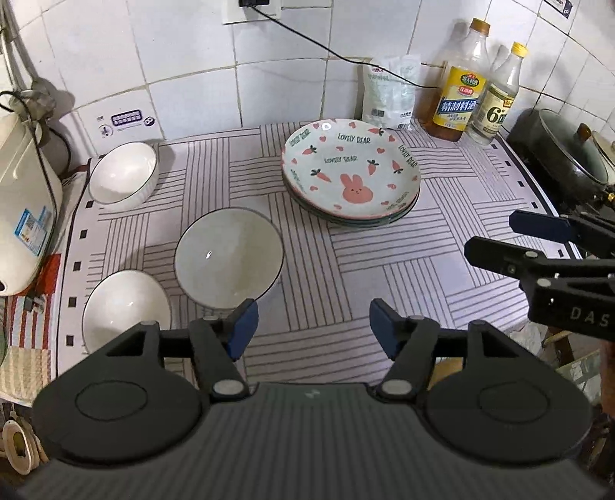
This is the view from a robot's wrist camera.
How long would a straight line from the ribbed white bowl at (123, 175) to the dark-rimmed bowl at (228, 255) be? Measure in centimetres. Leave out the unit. 23.9
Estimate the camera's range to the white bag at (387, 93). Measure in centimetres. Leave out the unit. 43.1
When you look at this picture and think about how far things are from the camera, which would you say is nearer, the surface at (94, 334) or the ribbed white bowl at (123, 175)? surface at (94, 334)
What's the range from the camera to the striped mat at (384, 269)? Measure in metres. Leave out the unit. 0.357
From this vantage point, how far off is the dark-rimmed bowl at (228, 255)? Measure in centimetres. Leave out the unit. 33.9
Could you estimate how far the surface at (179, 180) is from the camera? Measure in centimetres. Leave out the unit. 41.2
